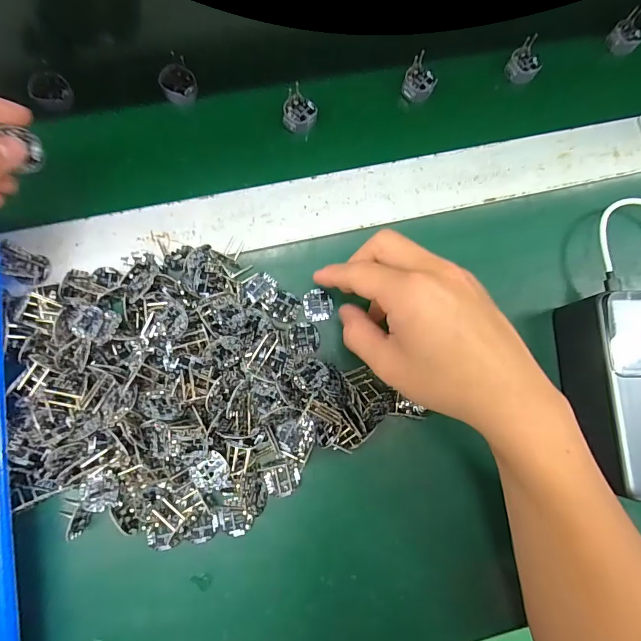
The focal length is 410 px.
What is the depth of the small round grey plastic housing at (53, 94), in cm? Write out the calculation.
Opposite edges: (27, 91), (73, 91)
Physical span ≈ 3.7 cm
Apparent span = 73 - 27 = 46 px
Distance = focal length × physical span / apparent span = 410 × 3.7 / 46 = 33.0 cm
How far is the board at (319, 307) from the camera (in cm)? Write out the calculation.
Opposite edges: (318, 287), (318, 321)
Physical span ≈ 2.5 cm
Apparent span = 321 - 287 = 34 px
Distance = focal length × physical span / apparent span = 410 × 2.5 / 34 = 30.1 cm
